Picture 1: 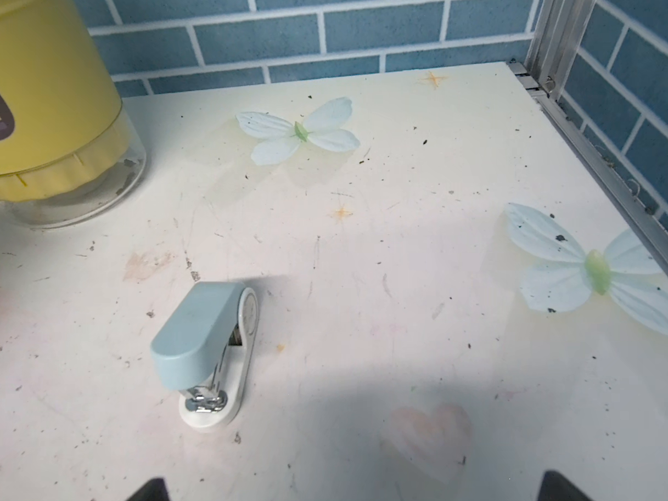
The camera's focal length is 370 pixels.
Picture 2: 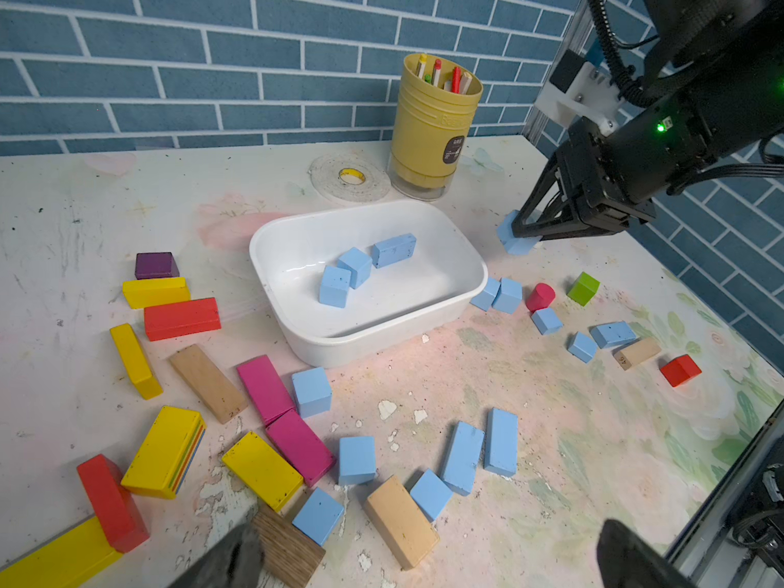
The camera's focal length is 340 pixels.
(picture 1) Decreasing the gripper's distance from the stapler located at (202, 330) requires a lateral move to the left.
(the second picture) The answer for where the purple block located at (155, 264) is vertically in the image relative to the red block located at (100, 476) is up.
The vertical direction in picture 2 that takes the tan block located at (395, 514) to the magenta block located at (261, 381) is up.
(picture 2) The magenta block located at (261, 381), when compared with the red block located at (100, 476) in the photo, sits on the right.
